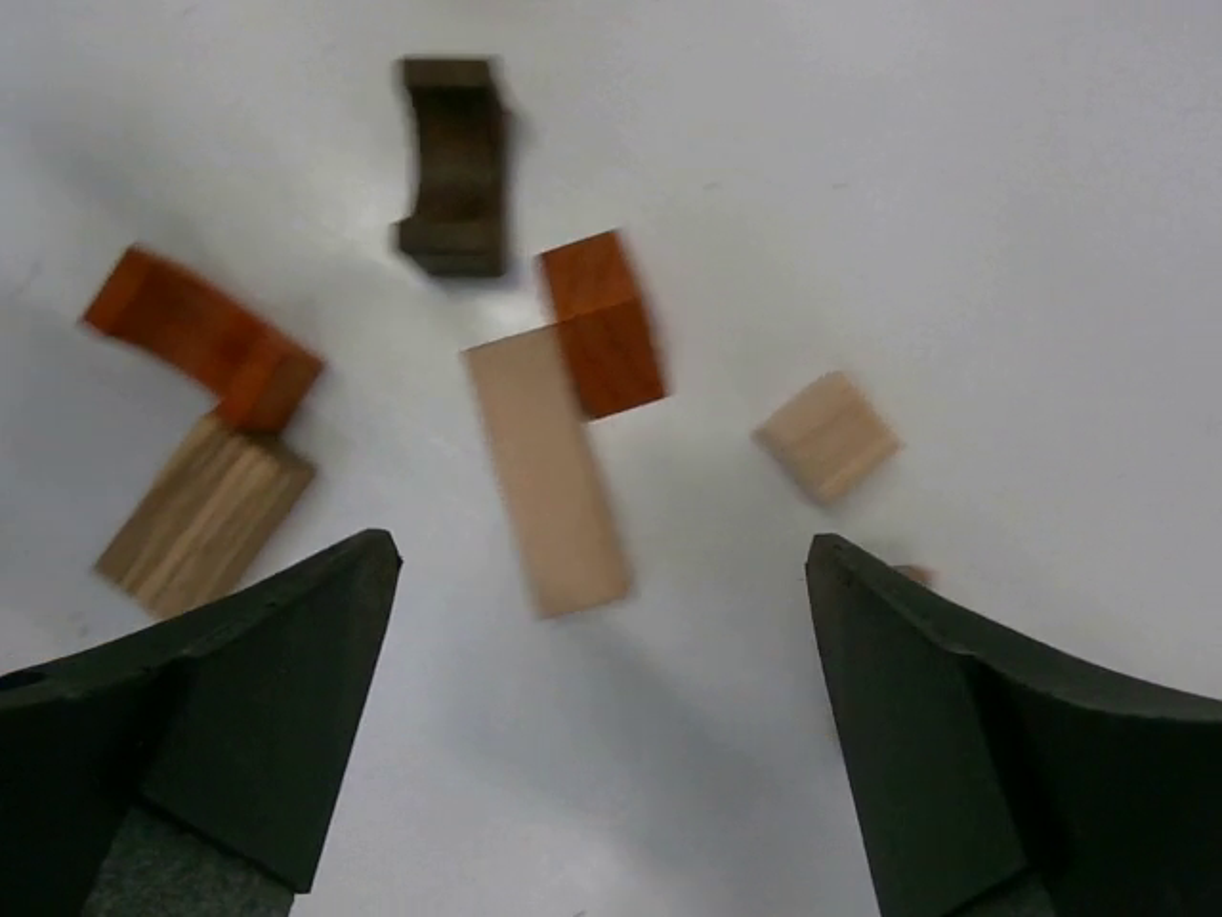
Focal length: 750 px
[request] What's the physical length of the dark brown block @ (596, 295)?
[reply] 2.2 inches
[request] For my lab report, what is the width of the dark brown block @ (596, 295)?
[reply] 1.1 inches
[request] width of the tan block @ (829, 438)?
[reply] 1.2 inches
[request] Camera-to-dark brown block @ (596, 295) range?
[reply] 9.0 inches
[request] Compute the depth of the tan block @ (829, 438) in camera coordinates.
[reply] 8.7 inches
